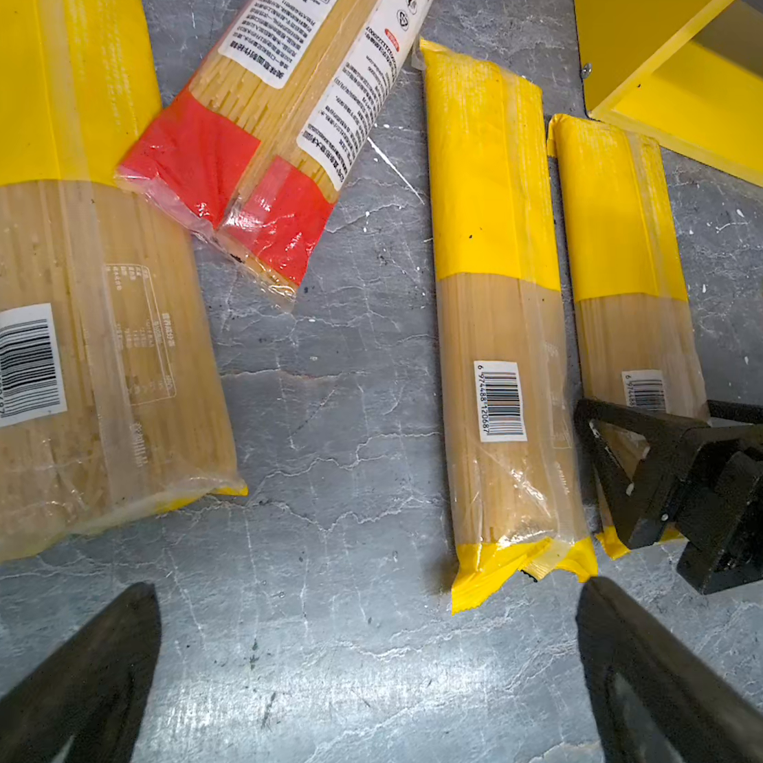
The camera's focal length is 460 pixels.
To get the red-ended pack more centred, should the arm rotate the camera a bit left? Format: JSON
Answer: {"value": "yes"}
In which direction, right or left, would the red-ended pack travel across the frame if it were taken away from the middle? Format: JSON
Answer: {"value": "left"}
If you swept your gaze across the photo from one side edge to the other, which edge, right or left, should you start from to reach the outer yellow bag at (517, 513) as late as possible? Format: JSON
Answer: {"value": "left"}
